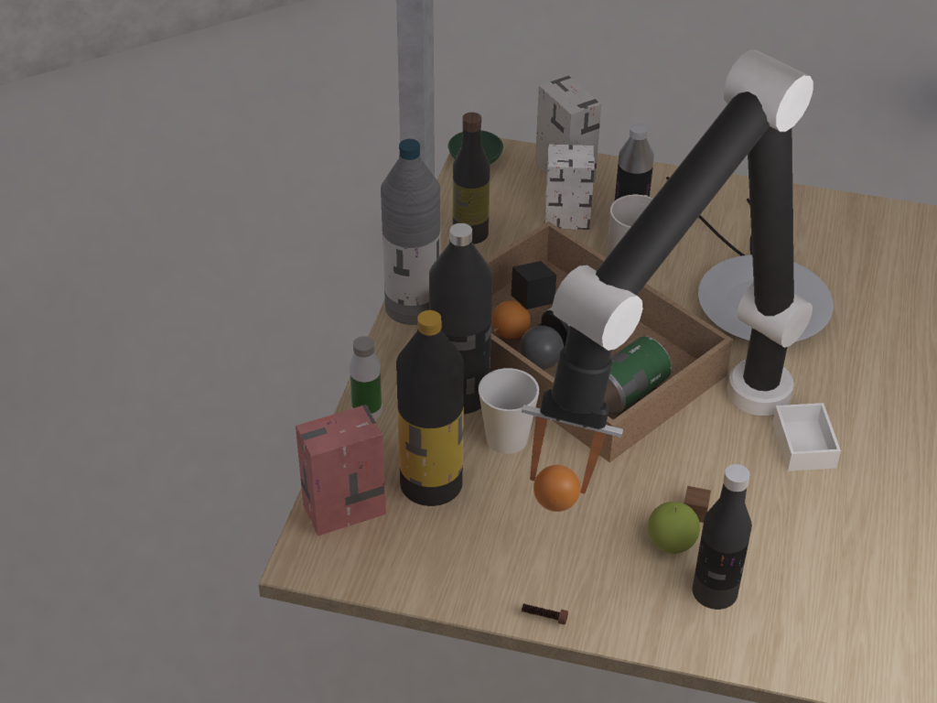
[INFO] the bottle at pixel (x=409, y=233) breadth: 0.08 m
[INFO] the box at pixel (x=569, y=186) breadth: 0.08 m
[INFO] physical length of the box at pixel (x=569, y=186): 0.14 m
